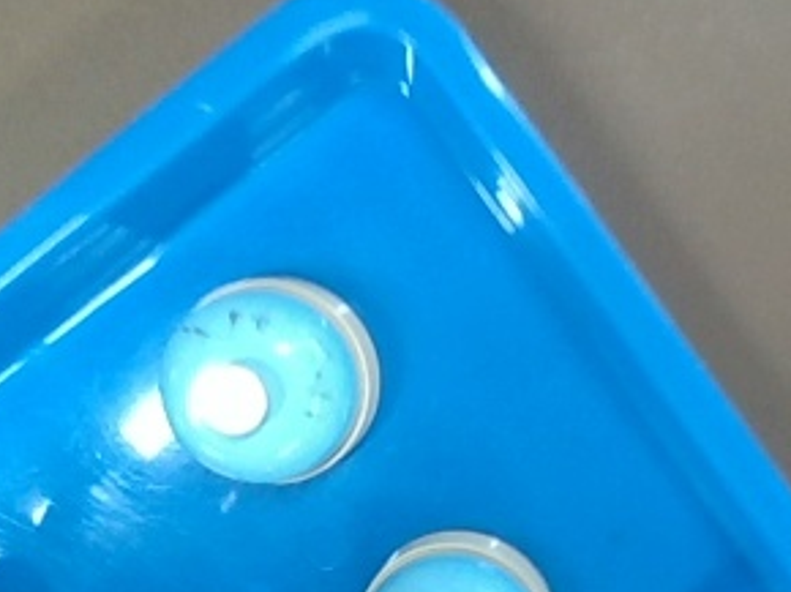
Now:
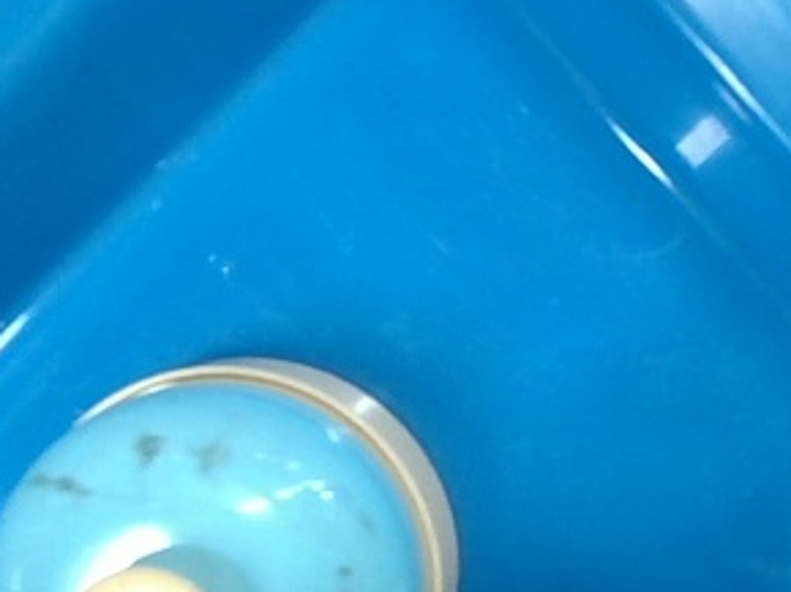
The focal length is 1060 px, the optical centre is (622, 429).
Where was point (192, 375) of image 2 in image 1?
[256, 283]
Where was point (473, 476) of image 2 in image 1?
[387, 345]
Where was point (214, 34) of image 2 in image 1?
[280, 124]
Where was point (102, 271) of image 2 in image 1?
[215, 226]
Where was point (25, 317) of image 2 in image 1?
[176, 244]
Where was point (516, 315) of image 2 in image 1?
[415, 269]
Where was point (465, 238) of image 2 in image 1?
[392, 229]
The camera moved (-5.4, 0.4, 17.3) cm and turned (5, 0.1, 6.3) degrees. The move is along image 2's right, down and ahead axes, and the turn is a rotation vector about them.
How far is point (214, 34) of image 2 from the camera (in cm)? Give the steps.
Match in image 1: (280, 124)
Lens distortion: small
Corrected for the turn = (280, 124) rotated by (-5, -0.1, -6.3) degrees = (259, 260)
Disparity in y = 260 - 34 = 226 px
Pixels from centre = 260 - 429 = -169 px
Depth = (focal length * move down - pixels from centre * move ahead) / disparity = (1060 * 0.4 - (-169) * 17.3) / 226 = (424 - (-2923.7)) / 226 = 3347.7 / 226 = 14.8 cm
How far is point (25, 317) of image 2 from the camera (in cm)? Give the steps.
Match in image 1: (176, 244)
Lens distortion: small
Corrected for the turn = (176, 244) rotated by (-5, -0.1, -6.3) degrees = (166, 387)
Disparity in x = 166 - 25 = 141 px
Pixels from centre = 166 - 622 = -456 px
Depth = (focal length * move right - pixels from centre * move ahead) / disparity = (1060 * (-5.4) - (-456) * 17.3) / 141 = (-5724 - (-7888.8)) / 141 = 2164.8 / 141 = 15.4 cm
